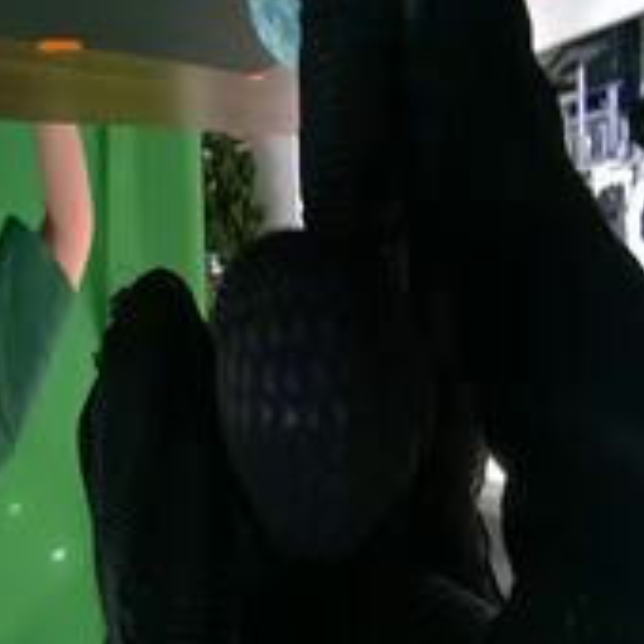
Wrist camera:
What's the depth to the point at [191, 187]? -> 1.211 m.
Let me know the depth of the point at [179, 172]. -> 1.198 m.
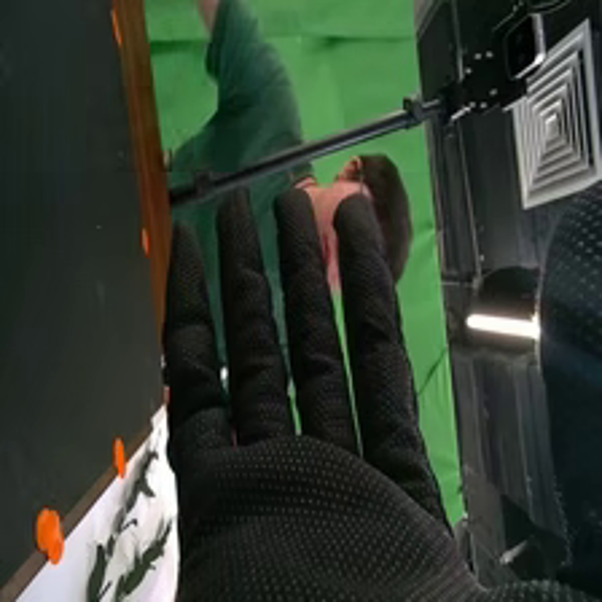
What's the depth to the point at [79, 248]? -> 0.225 m.
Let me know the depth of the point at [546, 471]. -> 1.852 m.
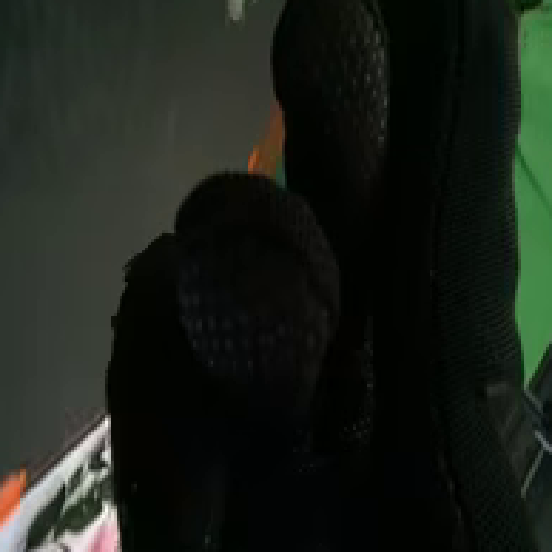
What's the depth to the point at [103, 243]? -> 0.164 m.
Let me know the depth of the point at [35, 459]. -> 0.175 m.
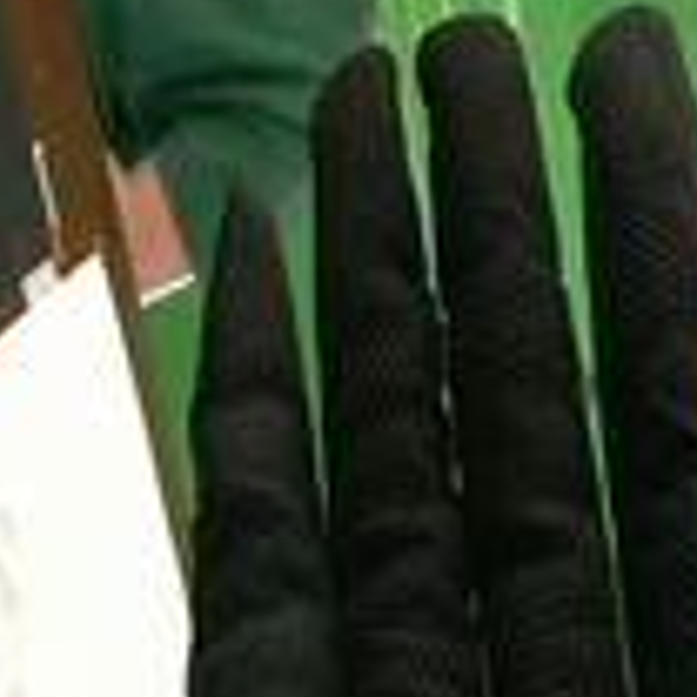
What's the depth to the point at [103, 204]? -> 0.500 m.
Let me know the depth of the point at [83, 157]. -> 0.475 m.
